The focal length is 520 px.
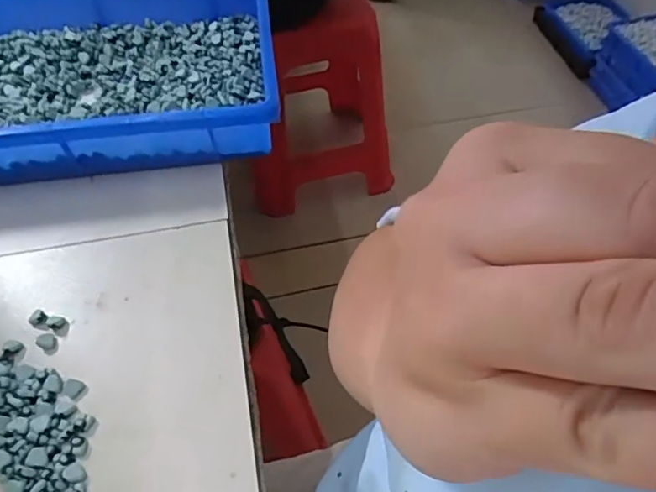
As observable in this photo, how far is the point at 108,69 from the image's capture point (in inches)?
23.07

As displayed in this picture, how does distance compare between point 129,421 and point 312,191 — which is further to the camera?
point 312,191

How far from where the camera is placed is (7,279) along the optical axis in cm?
42.9

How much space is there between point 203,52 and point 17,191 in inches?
9.18

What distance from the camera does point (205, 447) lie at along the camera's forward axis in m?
0.33

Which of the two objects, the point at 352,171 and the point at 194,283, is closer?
the point at 194,283

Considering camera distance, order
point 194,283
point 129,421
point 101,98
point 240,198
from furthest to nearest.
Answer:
point 240,198 > point 101,98 > point 194,283 > point 129,421

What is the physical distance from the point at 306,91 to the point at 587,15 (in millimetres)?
1205

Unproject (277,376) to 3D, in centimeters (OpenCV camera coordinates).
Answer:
(-7.0, 18.5, 71.7)

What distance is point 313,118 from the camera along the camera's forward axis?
5.726 feet

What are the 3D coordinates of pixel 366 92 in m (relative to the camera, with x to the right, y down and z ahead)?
(0.114, -0.438, 1.560)

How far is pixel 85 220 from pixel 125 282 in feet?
0.28

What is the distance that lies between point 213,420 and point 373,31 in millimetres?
1185

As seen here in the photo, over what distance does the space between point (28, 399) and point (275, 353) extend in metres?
0.40

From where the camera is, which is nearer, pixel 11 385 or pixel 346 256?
pixel 11 385

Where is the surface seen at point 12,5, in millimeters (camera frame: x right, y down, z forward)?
(-343, -258, 610)

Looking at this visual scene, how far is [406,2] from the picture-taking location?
7.431 feet

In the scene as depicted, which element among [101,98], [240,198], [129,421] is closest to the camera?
[129,421]

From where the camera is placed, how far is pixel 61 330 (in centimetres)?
39.3

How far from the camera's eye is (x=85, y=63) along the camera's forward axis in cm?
58.8

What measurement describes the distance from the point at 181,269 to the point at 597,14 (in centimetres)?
215.8

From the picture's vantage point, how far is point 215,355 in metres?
0.38

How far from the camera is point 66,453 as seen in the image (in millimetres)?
328
